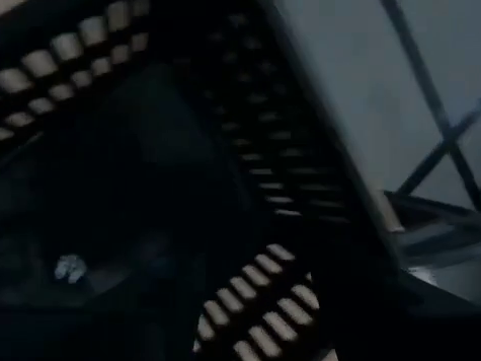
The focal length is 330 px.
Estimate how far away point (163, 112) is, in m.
0.122
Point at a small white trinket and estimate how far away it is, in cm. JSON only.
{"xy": [71, 268], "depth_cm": 11.3}
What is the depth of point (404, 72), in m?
1.242
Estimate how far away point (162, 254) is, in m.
0.126
